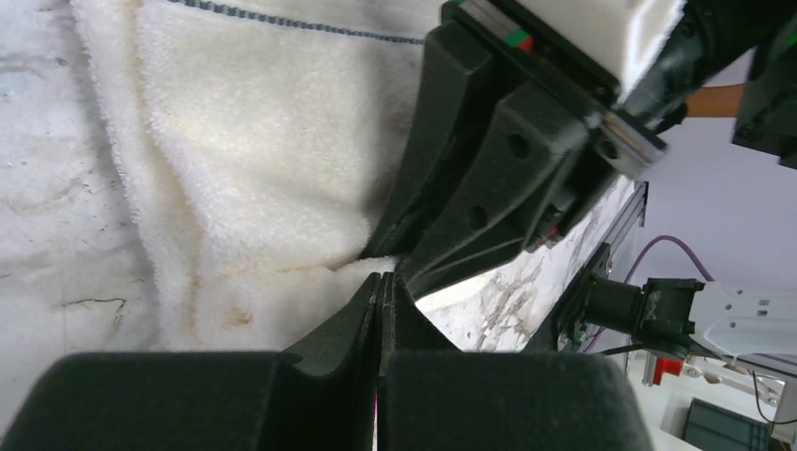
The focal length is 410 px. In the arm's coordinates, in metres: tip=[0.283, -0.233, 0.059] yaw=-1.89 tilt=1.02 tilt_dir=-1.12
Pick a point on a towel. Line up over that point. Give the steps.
Towel: at (256, 89)
Spot straight below the gripper: (346, 270)
Error right in the image ≈ -0.024 m
Error up in the image ≈ 0.067 m
Image right, in the arm's axes = (cos(yaw), sin(yaw)) = (cos(-1.89), sin(-1.89)) = (-0.314, -0.949)
Image up, in the arm's axes = (-sin(yaw), cos(yaw)) = (0.949, -0.314)
Move = error right × image right + error up × image up = -0.024 × (-0.314, -0.949) + 0.067 × (0.949, -0.314) = (0.071, 0.002) m
Target = tip + move = (0.283, -0.233) + (0.071, 0.002) = (0.354, -0.231) m
Length of the move = √(0.071² + 0.002²) = 0.071 m
Lined up before moving (within 0.02 m)? 0.071 ≥ 0.02, so no
